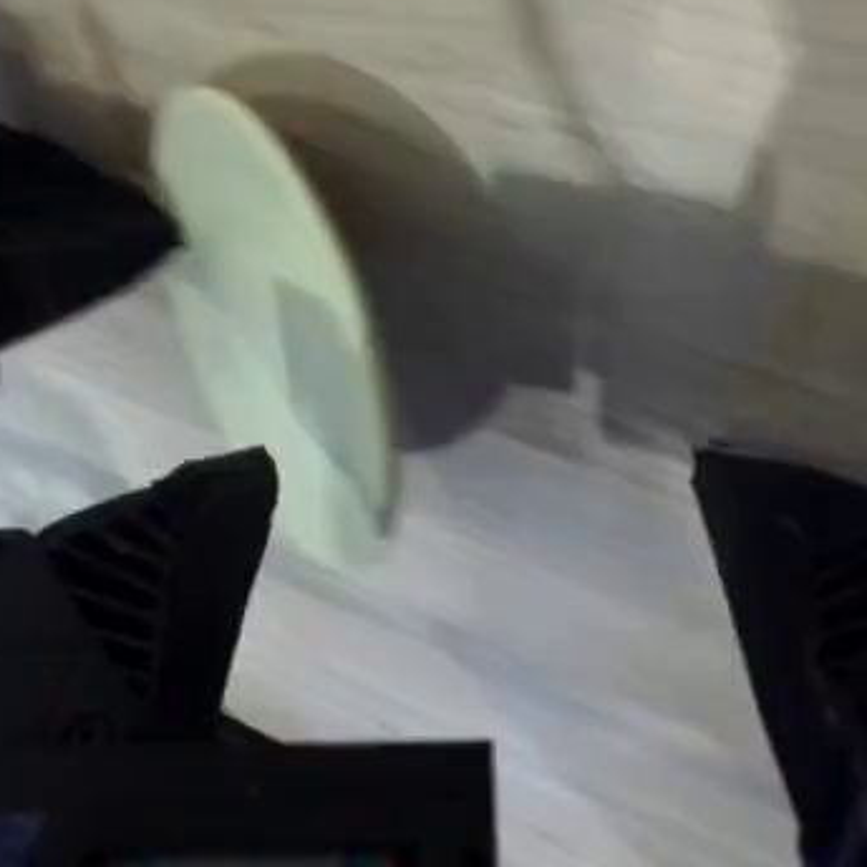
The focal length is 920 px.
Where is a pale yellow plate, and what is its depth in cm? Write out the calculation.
Position in the image: (260, 283)
Edge pixels: (196, 89), (355, 565)
Size in the image = √((355 - 196)² + (565 - 89)²) = 502 px
Physical size ≈ 11.4 cm
Depth = focal length · physical size / size in the image = 920 · 11.4 / 502 = 20.9 cm
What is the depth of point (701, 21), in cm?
16.0
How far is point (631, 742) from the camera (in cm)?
30.3
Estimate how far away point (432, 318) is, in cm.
23.0
